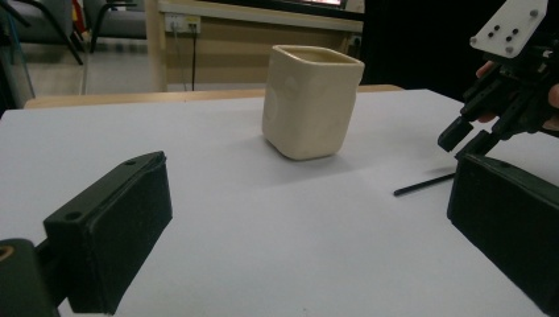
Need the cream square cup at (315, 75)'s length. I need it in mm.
~135 millimetres
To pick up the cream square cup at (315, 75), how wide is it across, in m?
~0.095 metres
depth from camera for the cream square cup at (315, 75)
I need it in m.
~0.264 metres
